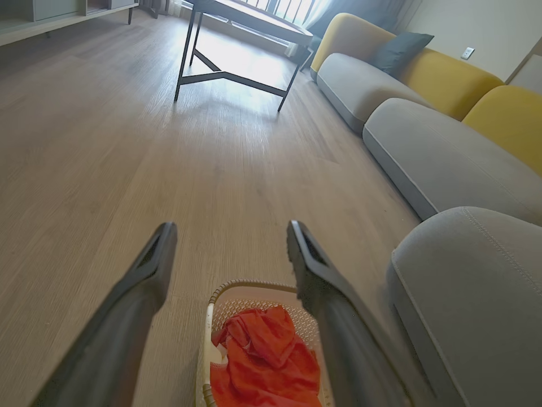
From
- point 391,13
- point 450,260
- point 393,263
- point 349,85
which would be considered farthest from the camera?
point 391,13

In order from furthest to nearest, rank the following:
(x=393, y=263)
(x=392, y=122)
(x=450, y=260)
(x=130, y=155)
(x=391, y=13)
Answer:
(x=391, y=13)
(x=392, y=122)
(x=130, y=155)
(x=393, y=263)
(x=450, y=260)

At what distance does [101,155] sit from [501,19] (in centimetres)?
288.0

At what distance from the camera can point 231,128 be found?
1.325m

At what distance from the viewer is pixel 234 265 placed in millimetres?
718

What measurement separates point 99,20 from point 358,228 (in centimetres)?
232.9

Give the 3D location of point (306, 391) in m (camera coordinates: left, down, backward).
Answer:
(-0.061, 0.324, -0.490)

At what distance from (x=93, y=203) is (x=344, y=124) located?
5.935ft

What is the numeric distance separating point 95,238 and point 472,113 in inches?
83.76

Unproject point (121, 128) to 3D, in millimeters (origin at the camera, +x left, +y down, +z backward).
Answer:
(561, -282, -981)

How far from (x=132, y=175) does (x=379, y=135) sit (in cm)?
136.2

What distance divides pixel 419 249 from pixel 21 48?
5.974 ft

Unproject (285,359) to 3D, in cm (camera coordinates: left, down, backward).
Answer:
(-2.4, 26.8, -48.7)

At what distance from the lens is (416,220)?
1305 millimetres

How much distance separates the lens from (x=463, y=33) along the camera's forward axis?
241.0cm

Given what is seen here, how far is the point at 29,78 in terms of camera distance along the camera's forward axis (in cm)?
99.3

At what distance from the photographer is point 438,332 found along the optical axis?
0.622m

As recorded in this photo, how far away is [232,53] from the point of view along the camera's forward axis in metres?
2.551

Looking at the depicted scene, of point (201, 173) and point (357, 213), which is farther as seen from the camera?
point (357, 213)

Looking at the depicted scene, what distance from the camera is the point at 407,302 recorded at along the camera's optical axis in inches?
28.29

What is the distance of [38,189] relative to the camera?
646 millimetres

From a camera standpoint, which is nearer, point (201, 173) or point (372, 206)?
point (201, 173)

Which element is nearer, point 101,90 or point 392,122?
point 101,90
